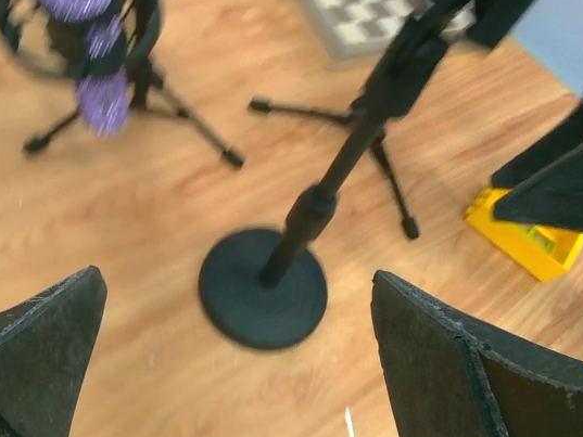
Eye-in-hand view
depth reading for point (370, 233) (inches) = 18
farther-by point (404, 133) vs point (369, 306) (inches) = 5
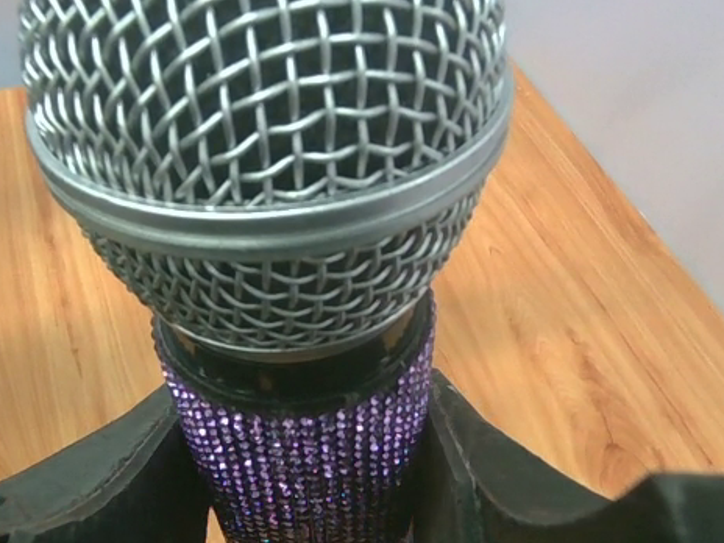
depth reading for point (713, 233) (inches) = 20
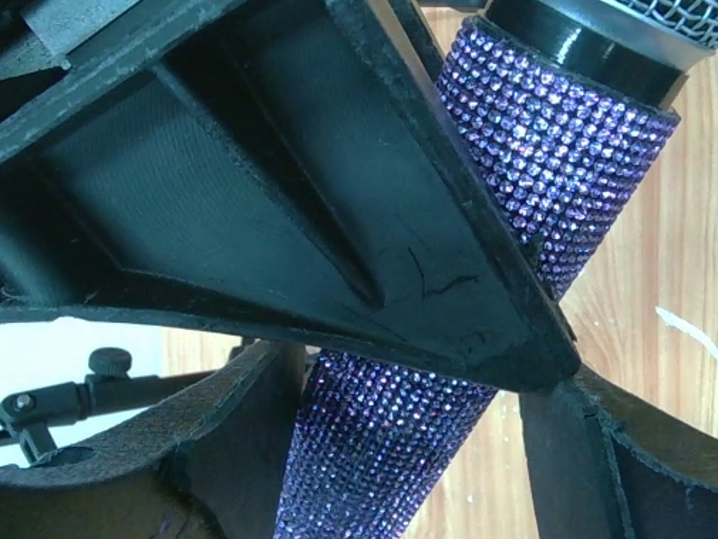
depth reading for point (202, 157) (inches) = 3
